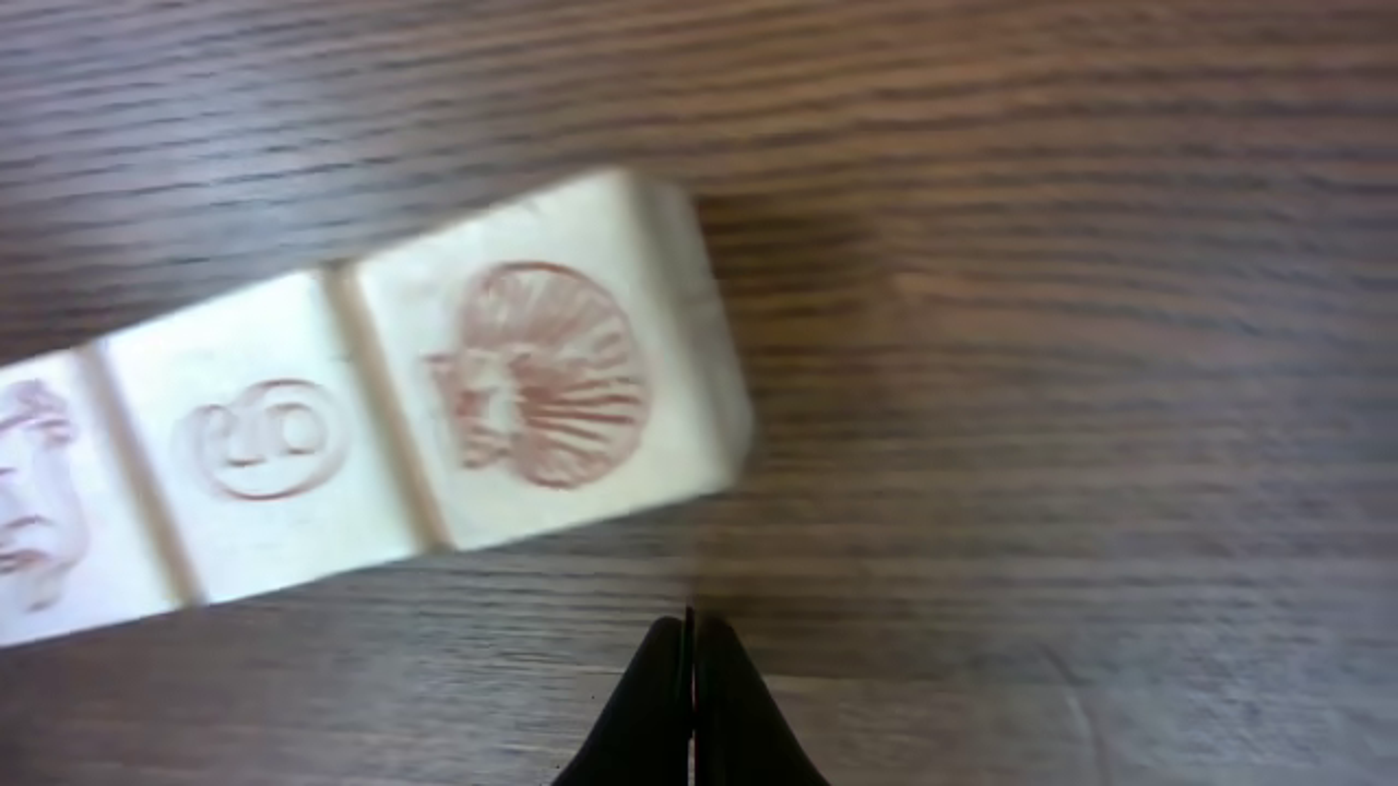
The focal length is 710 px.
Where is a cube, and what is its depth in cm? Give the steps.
Location: (540, 324)
Opposite edges: (501, 205), (612, 515)
Span in pixels = sqrt((612 - 501)**2 + (515 - 205)**2) = 329 px
Actual span ~ 2.9 cm
Depth = focal length * actual span / span in pixels = 710 * 2.9 / 329 = 6.3 cm
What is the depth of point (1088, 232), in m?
0.083
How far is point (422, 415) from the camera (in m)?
0.067
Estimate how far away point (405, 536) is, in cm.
6.9
